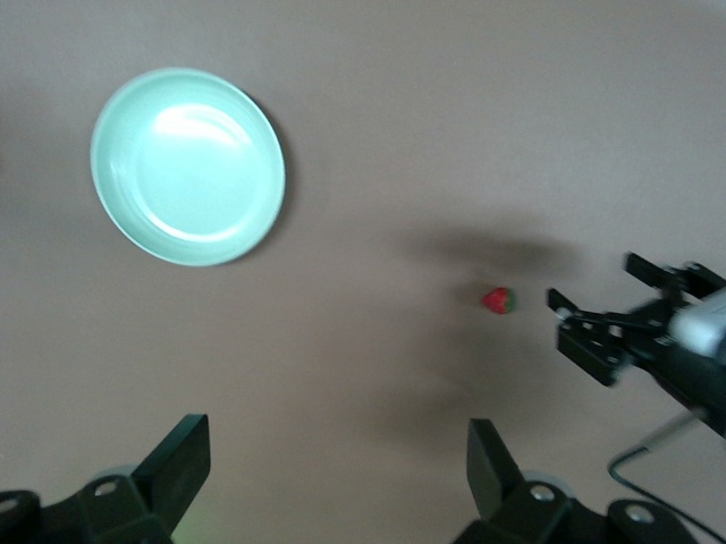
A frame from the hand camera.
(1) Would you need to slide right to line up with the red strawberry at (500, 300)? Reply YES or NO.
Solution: YES
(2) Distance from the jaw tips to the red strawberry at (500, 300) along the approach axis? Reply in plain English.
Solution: Roughly 13.4 inches ahead of the tips.
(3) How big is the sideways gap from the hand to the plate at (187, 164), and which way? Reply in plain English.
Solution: 7.2 inches left or so.
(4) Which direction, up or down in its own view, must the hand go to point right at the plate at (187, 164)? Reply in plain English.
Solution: In the picture, up.
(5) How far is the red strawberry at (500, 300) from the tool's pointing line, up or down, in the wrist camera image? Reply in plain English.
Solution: Nudge it 0.2 inches up.
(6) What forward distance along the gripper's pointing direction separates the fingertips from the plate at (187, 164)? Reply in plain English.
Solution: About 12.7 inches.
